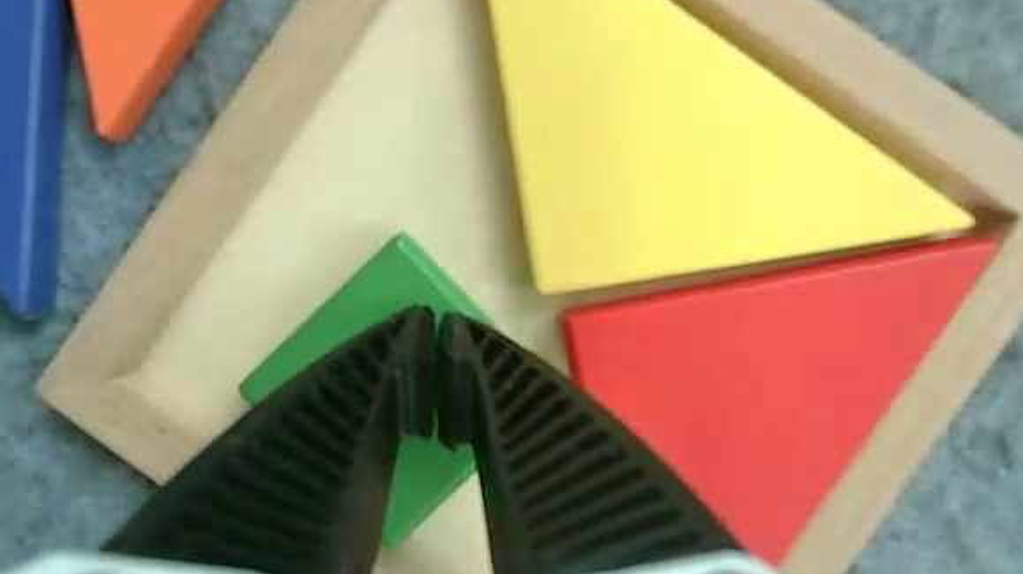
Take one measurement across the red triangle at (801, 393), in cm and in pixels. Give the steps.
Real size ≈ 3.7 cm
Edges: (779, 272), (822, 503)
Size in pixels = √((822 − 779)² + (503 − 272)²) = 235 px
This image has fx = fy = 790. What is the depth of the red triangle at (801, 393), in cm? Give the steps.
Distance from the camera = focal length × real size ÷ size in pixels = 790 × 3.7 ÷ 235 = 12.4 cm
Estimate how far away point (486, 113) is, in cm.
13.2
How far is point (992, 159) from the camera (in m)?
0.12
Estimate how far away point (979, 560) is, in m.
0.13
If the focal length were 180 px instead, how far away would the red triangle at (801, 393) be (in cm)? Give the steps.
Distance from the camera = focal length × real size ÷ size in pixels = 180 × 3.7 ÷ 235 = 2.8 cm
